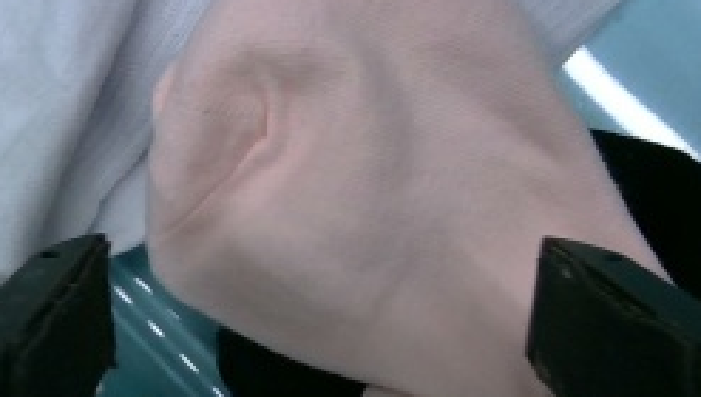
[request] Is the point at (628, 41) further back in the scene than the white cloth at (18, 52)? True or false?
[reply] True
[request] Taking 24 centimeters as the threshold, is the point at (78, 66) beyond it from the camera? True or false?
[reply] False
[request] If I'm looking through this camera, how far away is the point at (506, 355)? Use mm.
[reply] 118 millimeters
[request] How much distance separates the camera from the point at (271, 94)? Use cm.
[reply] 11.0 centimeters
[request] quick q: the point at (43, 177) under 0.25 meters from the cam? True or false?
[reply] True
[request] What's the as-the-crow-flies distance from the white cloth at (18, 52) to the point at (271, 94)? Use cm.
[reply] 5.4 centimeters
